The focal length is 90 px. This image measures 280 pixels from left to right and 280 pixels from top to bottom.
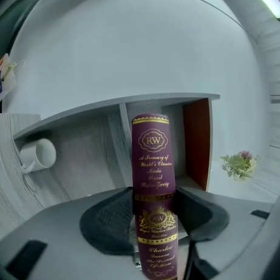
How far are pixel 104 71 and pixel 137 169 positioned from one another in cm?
34.3

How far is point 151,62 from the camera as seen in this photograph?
0.907 feet

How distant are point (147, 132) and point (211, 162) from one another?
24.8 centimetres

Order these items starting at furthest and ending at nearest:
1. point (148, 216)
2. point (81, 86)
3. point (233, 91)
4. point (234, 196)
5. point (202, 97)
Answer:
point (234, 196), point (233, 91), point (81, 86), point (202, 97), point (148, 216)

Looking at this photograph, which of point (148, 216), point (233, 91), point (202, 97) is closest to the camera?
point (148, 216)

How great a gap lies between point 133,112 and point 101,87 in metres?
0.14

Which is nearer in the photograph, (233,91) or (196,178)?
(196,178)

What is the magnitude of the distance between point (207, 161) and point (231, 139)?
1.262 ft

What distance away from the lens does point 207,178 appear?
227mm

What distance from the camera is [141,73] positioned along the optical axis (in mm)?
282

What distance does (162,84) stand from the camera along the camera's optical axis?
0.30 meters

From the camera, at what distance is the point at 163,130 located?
3.73 inches

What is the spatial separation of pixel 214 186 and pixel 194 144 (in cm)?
44.6

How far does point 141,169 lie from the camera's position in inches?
3.55

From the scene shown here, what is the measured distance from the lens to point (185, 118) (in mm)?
302

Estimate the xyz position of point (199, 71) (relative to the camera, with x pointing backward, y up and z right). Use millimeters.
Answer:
(-295, 310, 250)

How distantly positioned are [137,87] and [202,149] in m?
0.29

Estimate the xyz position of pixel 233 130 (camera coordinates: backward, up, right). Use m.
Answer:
(-0.374, 0.057, 0.542)

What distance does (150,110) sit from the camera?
29.7 cm

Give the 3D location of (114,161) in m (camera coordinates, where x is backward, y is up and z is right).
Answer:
(-0.321, -0.077, -0.091)

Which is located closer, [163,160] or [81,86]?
[163,160]

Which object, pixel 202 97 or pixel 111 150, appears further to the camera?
pixel 111 150

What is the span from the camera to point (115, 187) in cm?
33.6
